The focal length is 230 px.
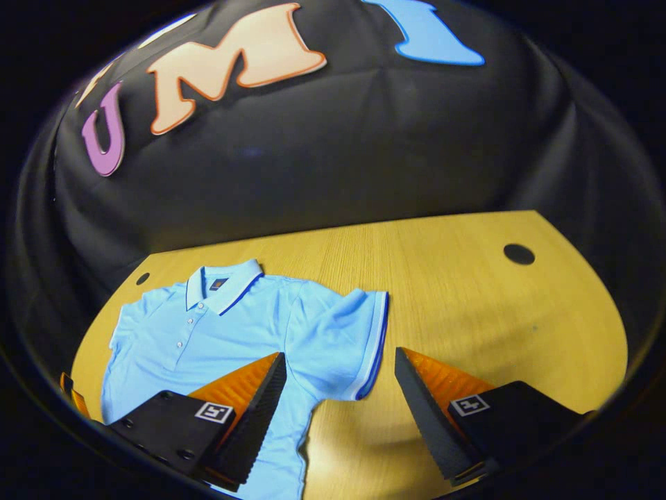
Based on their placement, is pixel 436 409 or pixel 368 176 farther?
pixel 368 176

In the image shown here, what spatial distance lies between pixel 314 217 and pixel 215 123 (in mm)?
307

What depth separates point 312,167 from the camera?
38.5 centimetres

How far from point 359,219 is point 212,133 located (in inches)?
14.49

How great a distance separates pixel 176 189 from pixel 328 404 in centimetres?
54.1

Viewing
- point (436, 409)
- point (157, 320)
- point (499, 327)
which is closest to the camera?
point (436, 409)

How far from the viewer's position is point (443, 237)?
0.369m

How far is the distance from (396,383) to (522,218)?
19.52 inches

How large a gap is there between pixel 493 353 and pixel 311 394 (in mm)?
198

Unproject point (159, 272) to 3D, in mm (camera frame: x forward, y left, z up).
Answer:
(489, 502, -69)

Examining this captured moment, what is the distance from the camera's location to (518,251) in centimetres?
29.0

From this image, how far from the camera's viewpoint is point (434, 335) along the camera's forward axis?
210 mm

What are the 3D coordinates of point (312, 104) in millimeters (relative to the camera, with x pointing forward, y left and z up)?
(300, 37, 281)

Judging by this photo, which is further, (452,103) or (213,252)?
(213,252)

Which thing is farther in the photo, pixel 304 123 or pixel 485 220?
pixel 485 220

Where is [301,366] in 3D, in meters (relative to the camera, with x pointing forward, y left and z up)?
(0.213, 0.036, -0.145)

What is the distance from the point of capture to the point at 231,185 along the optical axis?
406 millimetres

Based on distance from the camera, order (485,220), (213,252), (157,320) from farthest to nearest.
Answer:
(213,252) → (485,220) → (157,320)

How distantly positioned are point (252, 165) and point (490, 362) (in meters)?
0.500

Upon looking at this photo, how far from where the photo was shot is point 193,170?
0.373m

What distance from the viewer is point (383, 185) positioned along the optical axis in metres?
0.408

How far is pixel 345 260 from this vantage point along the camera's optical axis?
37.9 centimetres

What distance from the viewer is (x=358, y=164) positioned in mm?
380
